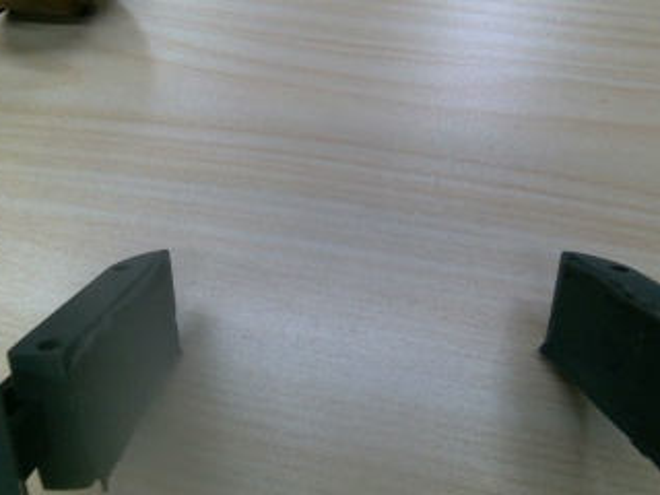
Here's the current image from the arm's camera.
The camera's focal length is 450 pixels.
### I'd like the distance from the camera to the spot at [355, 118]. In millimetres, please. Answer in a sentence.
Measured from the camera, the spot at [355, 118] is 134 millimetres away.

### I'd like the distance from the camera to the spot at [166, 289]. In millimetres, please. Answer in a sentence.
Measured from the camera, the spot at [166, 289] is 83 millimetres away.

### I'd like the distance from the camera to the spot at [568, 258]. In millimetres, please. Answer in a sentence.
Measured from the camera, the spot at [568, 258] is 85 millimetres away.

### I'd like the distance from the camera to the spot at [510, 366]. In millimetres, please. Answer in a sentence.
Measured from the camera, the spot at [510, 366] is 100 millimetres away.

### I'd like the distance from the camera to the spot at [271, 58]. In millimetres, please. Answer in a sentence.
Measured from the camera, the spot at [271, 58] is 146 millimetres away.

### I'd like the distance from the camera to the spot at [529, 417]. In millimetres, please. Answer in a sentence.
Measured from the camera, the spot at [529, 417] is 95 millimetres away.

